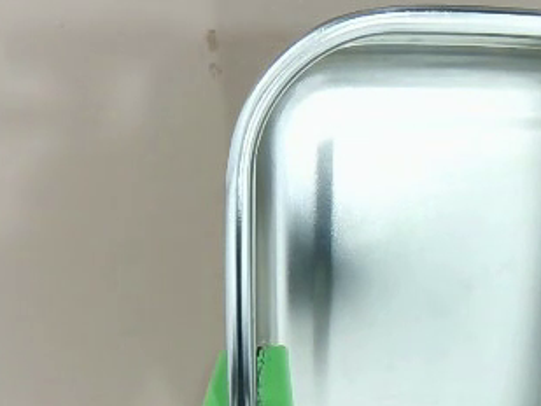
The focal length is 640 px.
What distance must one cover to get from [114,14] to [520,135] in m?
0.19

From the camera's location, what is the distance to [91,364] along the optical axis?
313 millimetres

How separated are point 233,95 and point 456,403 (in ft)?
0.56

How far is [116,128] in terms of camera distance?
0.970ft

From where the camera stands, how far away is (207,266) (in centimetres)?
30.8

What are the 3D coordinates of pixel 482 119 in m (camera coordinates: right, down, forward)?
(0.077, -0.030, 0.221)

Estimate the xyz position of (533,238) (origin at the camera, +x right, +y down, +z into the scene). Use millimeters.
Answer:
(103, 14, 234)

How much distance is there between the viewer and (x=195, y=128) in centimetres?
29.8

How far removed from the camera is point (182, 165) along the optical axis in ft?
0.98

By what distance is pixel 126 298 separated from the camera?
1.012ft

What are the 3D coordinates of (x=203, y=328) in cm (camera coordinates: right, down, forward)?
(-3.4, 6.3, 31.3)

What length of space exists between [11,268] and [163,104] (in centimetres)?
11.4

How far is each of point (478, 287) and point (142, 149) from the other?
16.5 cm

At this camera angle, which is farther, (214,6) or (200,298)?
(200,298)

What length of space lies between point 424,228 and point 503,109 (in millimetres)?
53

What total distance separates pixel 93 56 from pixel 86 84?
14 mm

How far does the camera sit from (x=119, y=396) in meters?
0.32

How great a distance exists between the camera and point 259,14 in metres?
0.29

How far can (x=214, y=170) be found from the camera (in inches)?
11.84
